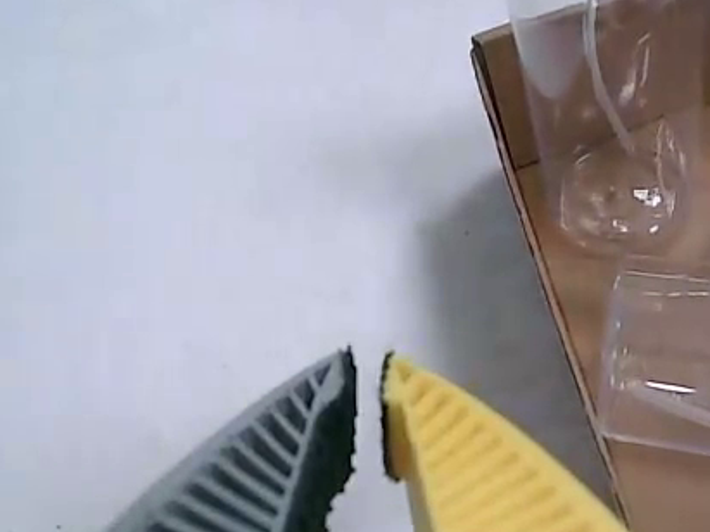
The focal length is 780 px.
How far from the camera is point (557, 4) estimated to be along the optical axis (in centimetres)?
16.1

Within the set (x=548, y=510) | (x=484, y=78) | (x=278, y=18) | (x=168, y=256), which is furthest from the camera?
(x=278, y=18)

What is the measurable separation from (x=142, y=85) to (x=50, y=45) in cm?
7.7

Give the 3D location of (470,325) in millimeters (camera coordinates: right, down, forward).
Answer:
(34, 17, 224)

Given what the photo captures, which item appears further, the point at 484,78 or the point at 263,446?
the point at 484,78

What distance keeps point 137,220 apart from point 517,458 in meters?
0.218

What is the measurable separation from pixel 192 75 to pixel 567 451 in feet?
0.752

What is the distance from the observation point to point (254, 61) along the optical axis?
1.087 feet

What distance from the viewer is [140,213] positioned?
29.5cm

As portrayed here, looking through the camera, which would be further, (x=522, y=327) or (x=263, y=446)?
(x=522, y=327)

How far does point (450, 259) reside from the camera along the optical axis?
23.9 cm

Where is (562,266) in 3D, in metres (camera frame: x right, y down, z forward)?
(0.061, 0.000, 0.226)

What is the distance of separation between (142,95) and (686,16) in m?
0.239

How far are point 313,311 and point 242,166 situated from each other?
0.077 metres

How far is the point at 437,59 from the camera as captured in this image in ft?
0.973

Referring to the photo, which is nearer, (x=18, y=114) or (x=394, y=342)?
(x=394, y=342)

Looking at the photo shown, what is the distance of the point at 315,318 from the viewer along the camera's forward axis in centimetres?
24.2

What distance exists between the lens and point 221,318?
0.253 meters

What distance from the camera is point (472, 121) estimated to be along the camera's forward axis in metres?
0.272

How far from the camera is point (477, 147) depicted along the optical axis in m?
0.263

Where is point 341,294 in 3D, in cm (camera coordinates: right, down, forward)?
(-0.4, 0.9, 24.5)

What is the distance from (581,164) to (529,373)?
0.205ft

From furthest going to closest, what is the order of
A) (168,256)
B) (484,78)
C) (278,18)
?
(278,18) > (168,256) > (484,78)
